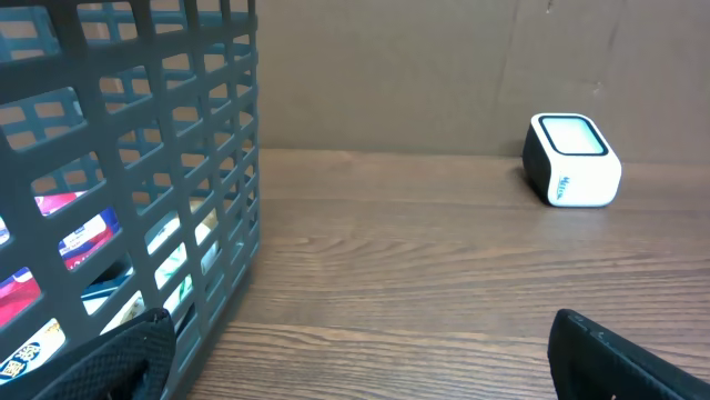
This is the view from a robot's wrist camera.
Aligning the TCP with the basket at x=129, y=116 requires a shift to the left.
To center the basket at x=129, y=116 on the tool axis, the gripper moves 0.087 metres to the left and 0.041 metres up.
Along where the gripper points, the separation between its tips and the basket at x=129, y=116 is 0.067 metres.
